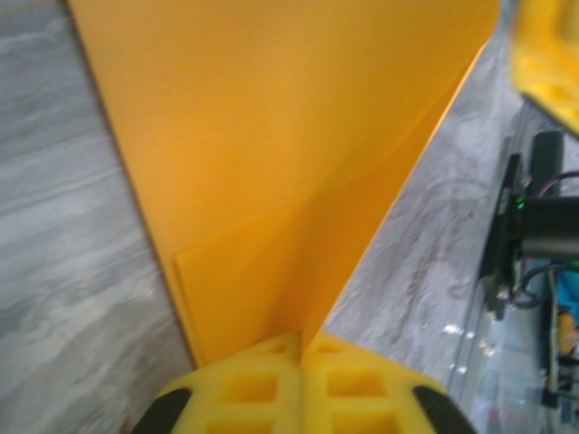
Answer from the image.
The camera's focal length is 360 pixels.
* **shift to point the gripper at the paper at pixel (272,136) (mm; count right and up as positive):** -7, 50
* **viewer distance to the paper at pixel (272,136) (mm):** 95
